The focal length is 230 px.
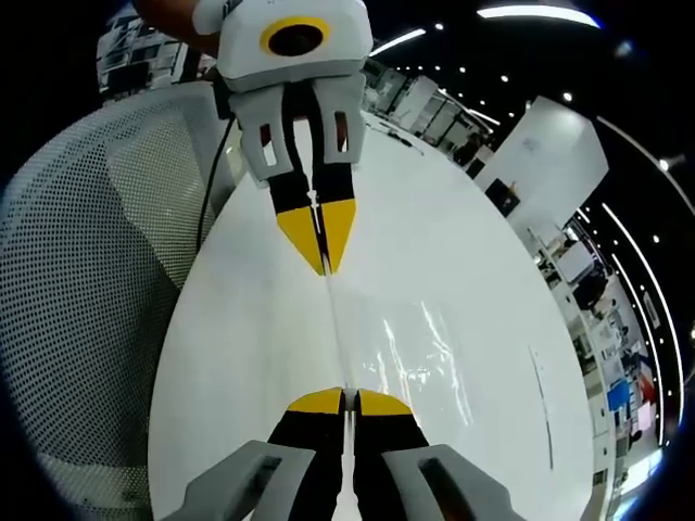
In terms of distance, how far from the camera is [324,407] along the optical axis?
0.276 feet

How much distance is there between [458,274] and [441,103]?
17.911 ft

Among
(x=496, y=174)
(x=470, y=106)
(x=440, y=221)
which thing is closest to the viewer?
(x=440, y=221)

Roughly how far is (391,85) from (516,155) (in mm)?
3612

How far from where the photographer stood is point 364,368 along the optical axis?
0.643ft

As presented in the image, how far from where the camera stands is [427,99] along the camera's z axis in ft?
12.240

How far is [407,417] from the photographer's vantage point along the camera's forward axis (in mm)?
78

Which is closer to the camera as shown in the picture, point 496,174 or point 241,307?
point 241,307

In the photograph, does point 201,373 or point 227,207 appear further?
point 227,207

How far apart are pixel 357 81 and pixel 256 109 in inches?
2.47

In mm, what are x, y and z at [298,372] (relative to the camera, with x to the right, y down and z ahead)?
(-40, 77, 168)

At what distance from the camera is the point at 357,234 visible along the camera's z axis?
1.026ft

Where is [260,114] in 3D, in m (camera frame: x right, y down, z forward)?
(-0.053, -0.097, 0.105)

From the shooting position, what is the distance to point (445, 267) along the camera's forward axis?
37.2 centimetres

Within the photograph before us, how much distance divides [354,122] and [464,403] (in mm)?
291

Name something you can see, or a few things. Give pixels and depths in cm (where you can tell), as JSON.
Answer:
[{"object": "bag", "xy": [418, 347], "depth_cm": 23.7}, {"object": "table", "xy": [434, 233], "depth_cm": 43.6}, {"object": "mesh chair", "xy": [98, 271]}]

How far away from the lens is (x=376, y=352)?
0.694 ft

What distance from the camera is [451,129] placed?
13.196 feet
